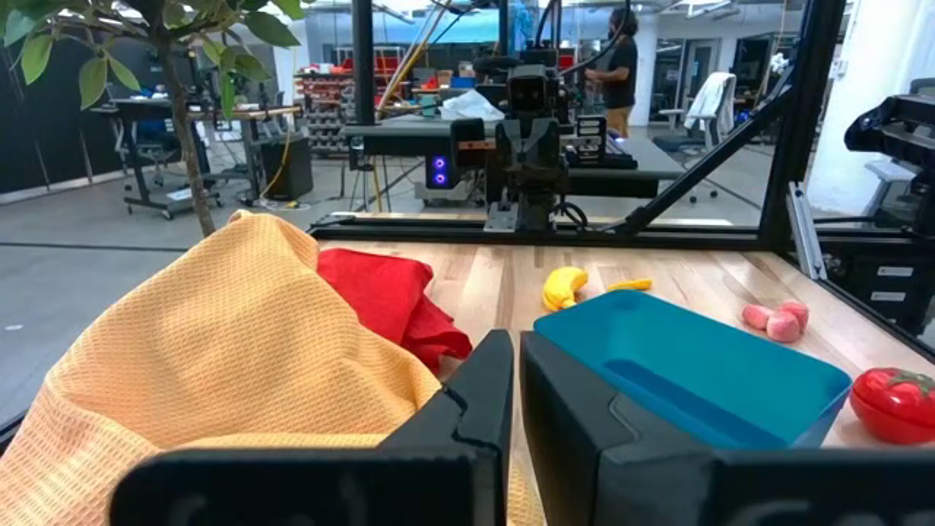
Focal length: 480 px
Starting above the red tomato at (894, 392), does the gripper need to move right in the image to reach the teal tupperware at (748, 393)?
no
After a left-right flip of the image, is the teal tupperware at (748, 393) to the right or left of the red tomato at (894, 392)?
right
